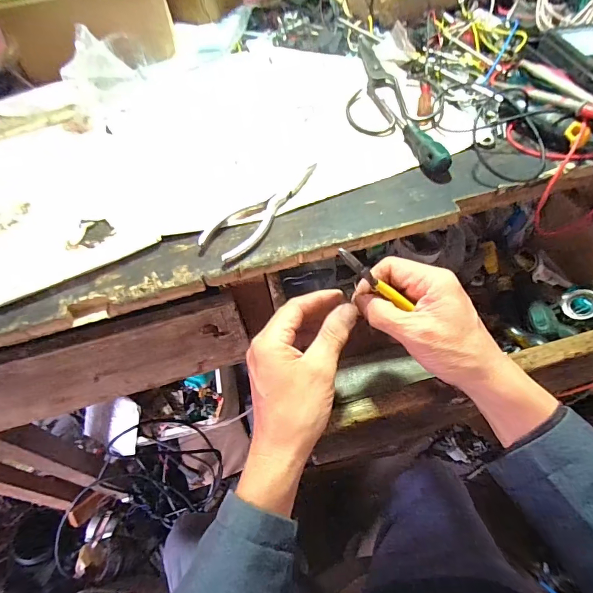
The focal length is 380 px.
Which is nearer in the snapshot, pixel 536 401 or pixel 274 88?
pixel 536 401

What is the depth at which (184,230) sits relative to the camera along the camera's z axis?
1.201 feet

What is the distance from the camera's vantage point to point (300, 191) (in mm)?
387

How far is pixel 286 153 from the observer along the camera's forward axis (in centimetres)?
42.6

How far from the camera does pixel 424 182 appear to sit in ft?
1.272

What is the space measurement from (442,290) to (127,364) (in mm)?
353

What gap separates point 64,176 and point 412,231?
38.3cm

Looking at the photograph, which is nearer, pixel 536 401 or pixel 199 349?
pixel 536 401

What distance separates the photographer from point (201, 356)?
0.476m

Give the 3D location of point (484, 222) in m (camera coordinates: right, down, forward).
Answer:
(0.265, -0.105, 0.539)

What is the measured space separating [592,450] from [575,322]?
22.2 cm

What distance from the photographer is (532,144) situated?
0.410 meters

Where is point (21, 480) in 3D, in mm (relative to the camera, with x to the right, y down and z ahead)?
(-518, 347, 718)

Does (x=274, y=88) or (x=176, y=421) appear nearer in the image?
(x=274, y=88)

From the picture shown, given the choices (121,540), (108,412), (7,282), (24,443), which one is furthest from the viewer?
(121,540)

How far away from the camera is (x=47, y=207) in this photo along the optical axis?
40.1cm

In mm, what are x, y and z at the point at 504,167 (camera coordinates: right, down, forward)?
(212, -132, 390)

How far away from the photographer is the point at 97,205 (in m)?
0.398

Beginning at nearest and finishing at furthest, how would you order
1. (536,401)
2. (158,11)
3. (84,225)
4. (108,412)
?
(536,401) → (84,225) → (158,11) → (108,412)

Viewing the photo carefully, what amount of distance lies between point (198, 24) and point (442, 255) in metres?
0.515

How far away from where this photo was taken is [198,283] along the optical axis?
0.337 metres

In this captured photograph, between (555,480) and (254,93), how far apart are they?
510 mm

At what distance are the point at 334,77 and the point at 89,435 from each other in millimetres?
817
